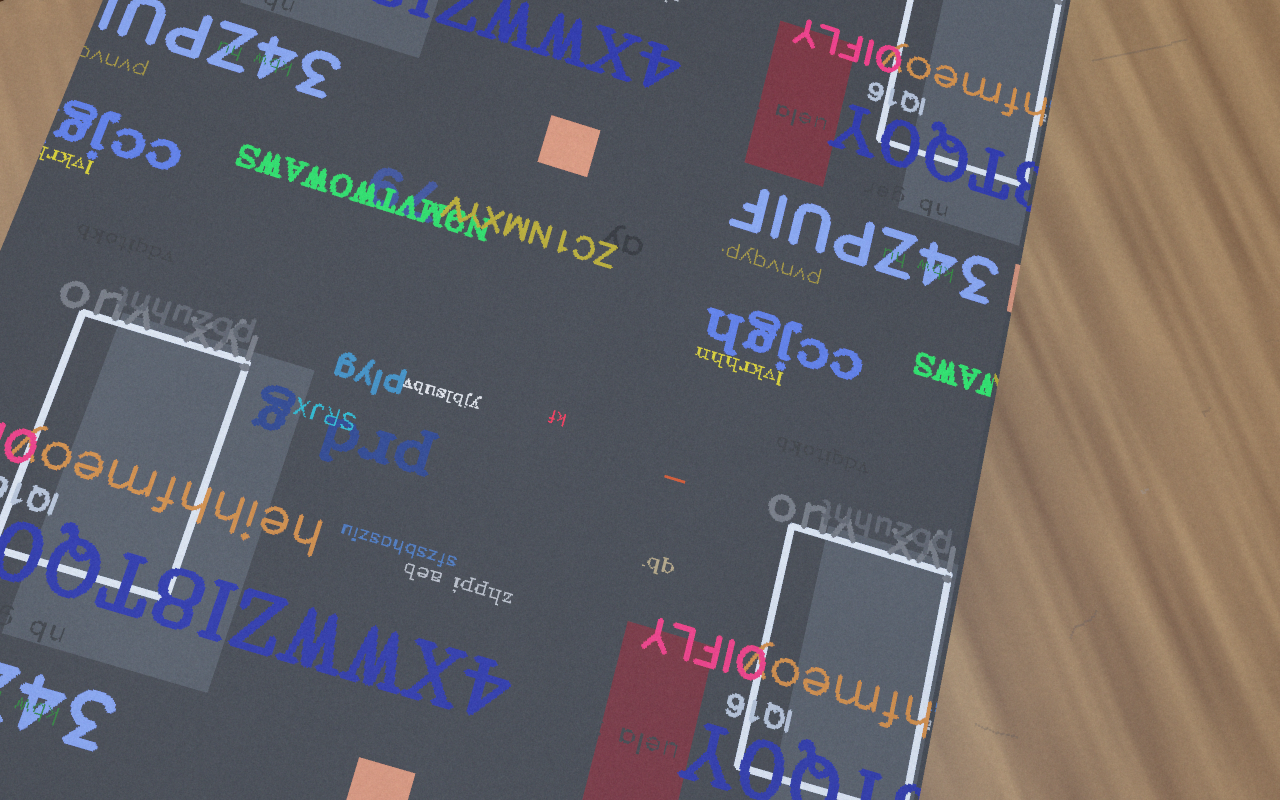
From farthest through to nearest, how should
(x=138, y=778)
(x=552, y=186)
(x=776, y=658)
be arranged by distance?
(x=552, y=186) > (x=776, y=658) > (x=138, y=778)

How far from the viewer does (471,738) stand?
0.34 meters

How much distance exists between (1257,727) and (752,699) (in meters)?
0.09

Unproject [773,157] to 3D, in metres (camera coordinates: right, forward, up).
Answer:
(0.021, 0.385, 0.038)

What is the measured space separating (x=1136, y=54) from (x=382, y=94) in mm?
142

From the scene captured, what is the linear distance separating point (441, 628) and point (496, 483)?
0.077ft

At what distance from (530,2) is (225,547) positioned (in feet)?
0.34

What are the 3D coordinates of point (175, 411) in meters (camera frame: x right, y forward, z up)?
(-0.065, 0.348, -0.002)

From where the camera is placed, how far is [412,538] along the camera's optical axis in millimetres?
347

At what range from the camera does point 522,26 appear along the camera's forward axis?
0.39 m

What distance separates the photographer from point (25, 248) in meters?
0.35

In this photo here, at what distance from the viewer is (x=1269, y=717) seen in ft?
1.28

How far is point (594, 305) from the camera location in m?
0.37

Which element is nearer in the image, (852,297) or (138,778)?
(138,778)

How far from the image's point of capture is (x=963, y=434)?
0.37 m

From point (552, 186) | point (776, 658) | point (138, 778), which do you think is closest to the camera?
point (138, 778)

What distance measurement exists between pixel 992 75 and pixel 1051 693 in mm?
99

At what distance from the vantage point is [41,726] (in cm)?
32.6

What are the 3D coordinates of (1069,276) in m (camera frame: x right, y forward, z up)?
(0.072, 0.416, 0.021)

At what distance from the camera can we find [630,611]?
34.9cm

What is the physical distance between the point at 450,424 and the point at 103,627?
5.7 cm

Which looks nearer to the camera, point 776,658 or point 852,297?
point 776,658
